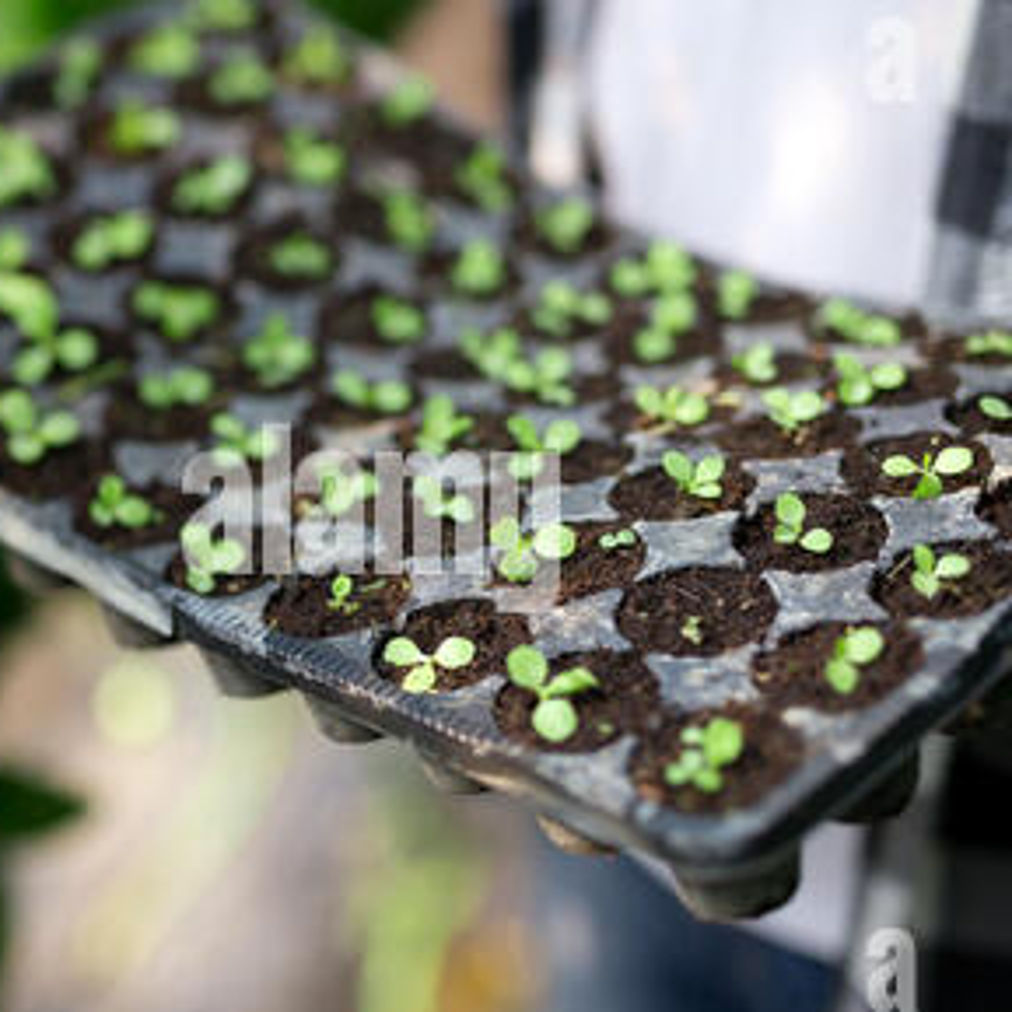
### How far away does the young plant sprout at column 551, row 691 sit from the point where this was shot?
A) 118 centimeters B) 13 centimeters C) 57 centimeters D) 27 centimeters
C

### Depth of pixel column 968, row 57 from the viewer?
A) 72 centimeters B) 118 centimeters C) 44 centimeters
A

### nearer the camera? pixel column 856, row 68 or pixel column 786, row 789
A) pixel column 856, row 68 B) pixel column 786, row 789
B

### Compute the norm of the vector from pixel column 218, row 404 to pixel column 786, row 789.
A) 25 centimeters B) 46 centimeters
A

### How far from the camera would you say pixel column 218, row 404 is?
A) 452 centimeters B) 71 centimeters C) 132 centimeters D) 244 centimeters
B

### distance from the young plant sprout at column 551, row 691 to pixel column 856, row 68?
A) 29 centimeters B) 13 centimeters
A

